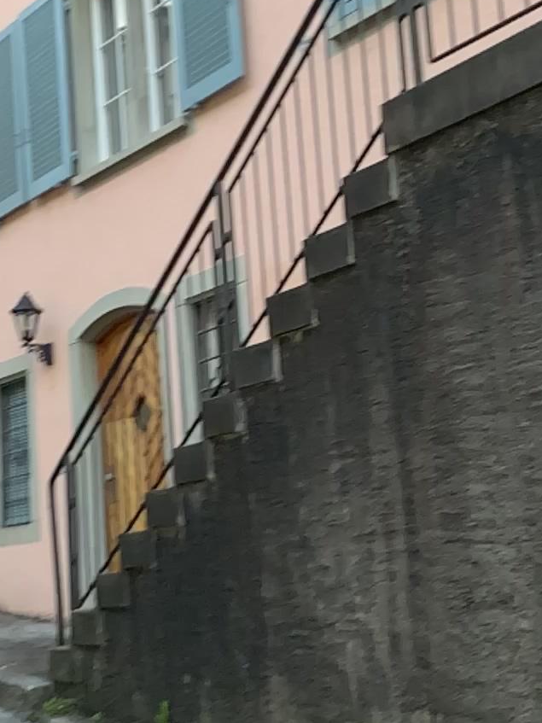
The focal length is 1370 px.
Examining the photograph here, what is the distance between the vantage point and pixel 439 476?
15.5 feet

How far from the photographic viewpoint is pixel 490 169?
4.52 meters

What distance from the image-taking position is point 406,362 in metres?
4.88

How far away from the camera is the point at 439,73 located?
4752 millimetres

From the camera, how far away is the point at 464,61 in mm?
4673

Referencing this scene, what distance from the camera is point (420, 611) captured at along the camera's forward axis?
480 cm

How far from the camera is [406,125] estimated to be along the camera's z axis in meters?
4.86

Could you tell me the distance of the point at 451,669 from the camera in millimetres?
4654
